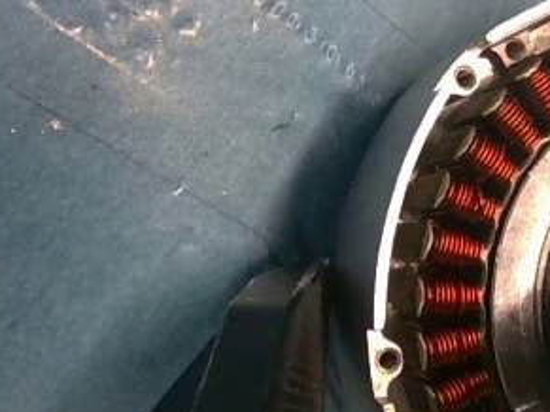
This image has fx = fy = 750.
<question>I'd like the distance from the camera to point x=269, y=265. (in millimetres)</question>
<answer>It's 113 mm away.</answer>
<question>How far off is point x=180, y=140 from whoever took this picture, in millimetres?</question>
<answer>It's roughly 107 mm from the lens.</answer>
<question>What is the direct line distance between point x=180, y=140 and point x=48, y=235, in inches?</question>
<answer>Around 0.8 in, point to point.</answer>
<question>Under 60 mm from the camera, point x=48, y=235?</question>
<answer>no</answer>
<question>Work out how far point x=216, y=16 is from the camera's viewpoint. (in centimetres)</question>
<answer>About 10.7 cm from the camera.</answer>
